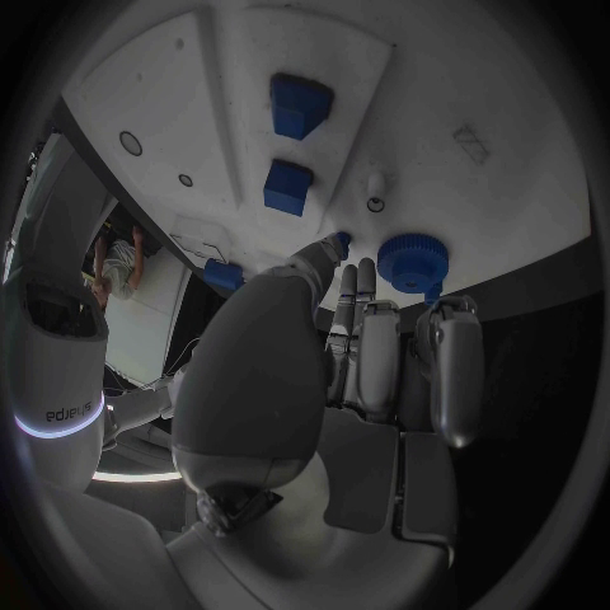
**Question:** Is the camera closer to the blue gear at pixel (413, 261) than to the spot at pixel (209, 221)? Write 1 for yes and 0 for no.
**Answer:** 1

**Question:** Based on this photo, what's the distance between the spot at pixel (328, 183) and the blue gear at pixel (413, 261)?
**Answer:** 0.076 m

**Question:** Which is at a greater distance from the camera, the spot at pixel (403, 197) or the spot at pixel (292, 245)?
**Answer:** the spot at pixel (292, 245)

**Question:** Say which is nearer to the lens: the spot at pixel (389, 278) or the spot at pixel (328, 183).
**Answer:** the spot at pixel (328, 183)

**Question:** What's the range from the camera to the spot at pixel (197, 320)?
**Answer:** 1.322 m

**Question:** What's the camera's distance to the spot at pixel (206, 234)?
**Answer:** 0.155 m

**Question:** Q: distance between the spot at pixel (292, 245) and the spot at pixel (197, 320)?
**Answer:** 1.504 m

